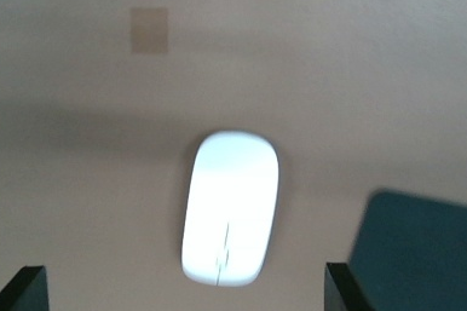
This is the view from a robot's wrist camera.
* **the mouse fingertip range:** 160 mm
